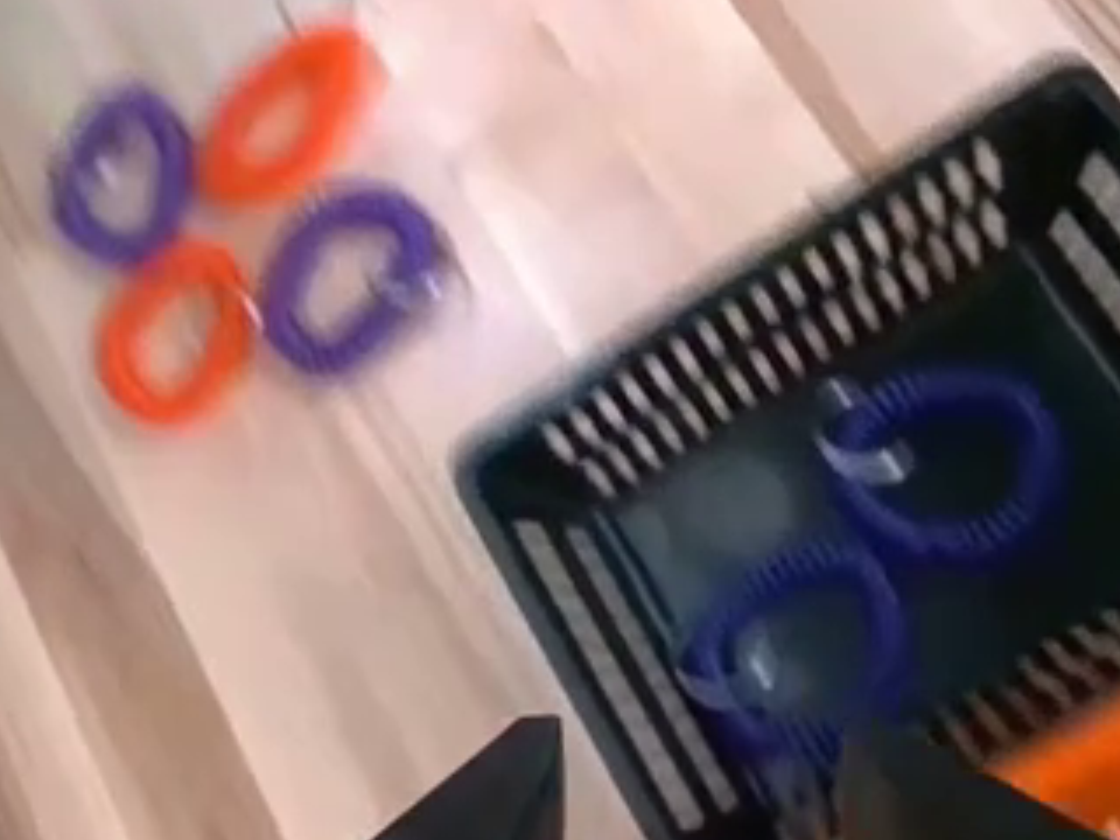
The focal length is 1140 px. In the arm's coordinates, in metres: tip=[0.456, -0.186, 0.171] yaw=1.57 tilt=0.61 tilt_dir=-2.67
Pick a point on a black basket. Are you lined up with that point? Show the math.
Black basket: pixel (939, 600)
Where the gripper would land if lowered vertically: (873, 772)
Error right in the image ≈ 0.016 m
Error up in the image ≈ 0.040 m
Image right, in the arm's axes = (cos(yaw), sin(yaw)) = (cos(1.57), sin(1.57)) = (0.001, 1.000)
Image up, in the arm's axes = (-sin(yaw), cos(yaw)) = (-1.000, 0.001)
Move = error right × image right + error up × image up = 0.016 × (0.001, 1.000) + 0.040 × (-1.000, 0.001) = (-0.040, 0.016) m
New position = tip + move = (0.456, -0.186) + (-0.040, 0.016) = (0.416, -0.170) m
Distance to move = √((-0.040)² + 0.016²) = 0.043 m
Lined up (within 0.02 m)? 0.043 ≥ 0.02, so no
